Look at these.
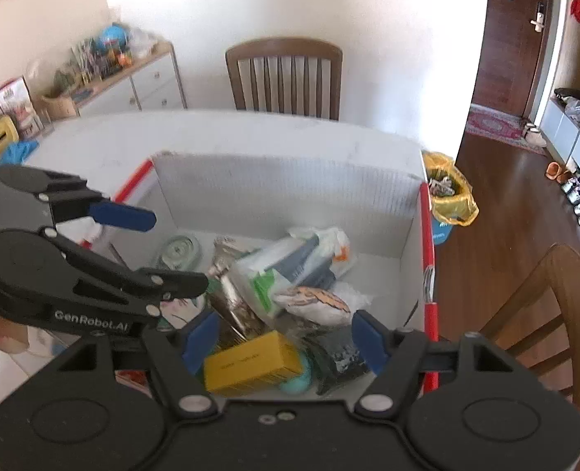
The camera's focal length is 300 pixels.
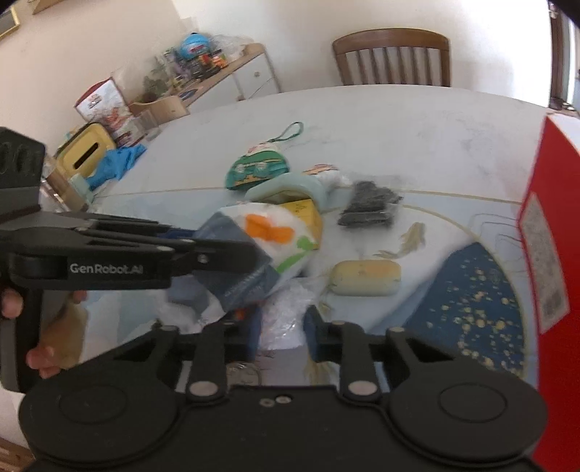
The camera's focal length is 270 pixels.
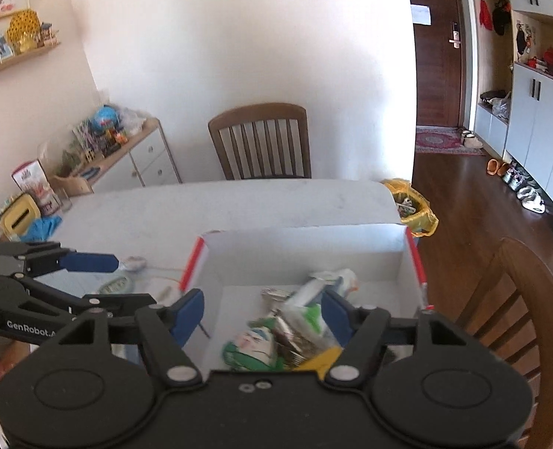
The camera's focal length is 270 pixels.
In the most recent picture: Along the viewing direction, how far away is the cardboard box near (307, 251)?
Approx. 14.6 inches

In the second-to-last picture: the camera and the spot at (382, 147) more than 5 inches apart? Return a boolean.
True

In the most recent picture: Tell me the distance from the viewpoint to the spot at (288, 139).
Approx. 48.4 inches

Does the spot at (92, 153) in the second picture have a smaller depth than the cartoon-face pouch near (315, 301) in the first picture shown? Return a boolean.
False

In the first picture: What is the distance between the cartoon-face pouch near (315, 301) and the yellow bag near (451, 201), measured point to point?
Approx. 41.5 inches

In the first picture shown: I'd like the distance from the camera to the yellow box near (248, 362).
Approx. 8.3 inches

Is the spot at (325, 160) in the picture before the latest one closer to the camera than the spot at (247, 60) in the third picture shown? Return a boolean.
True

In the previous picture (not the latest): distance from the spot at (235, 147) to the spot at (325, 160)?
Approx. 6.6 inches

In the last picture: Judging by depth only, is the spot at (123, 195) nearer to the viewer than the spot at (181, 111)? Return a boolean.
True

